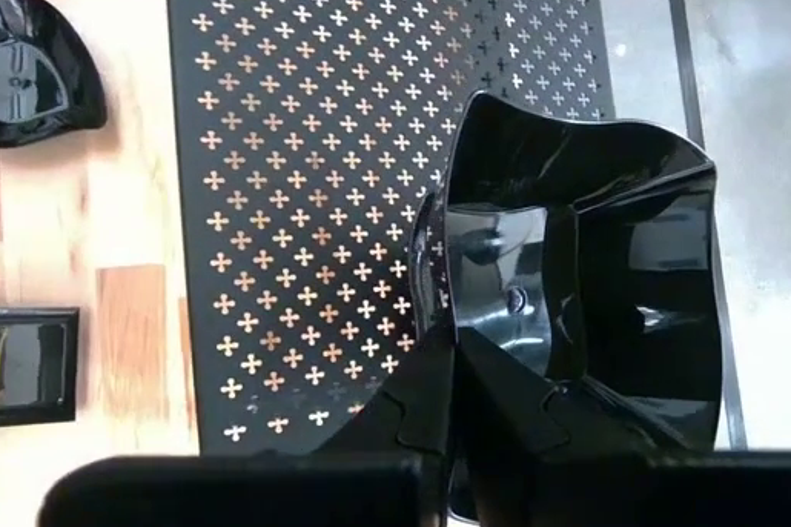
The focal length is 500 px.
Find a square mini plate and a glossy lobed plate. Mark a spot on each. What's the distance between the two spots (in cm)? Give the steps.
Square mini plate: at (6, 349), depth ≈ 26.1 cm
Glossy lobed plate: at (6, 89), depth ≈ 25.8 cm
Offset in the image plane ≈ 13.7 cm
Depth offset = 26.1 - 25.8 = 0.3 cm
Total distance = √(offset in the image plane² + depth offset²) = √(13.7² + 0.3²) = 13.7 cm
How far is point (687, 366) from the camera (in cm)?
12.8
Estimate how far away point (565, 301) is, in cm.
14.4
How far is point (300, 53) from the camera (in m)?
0.210
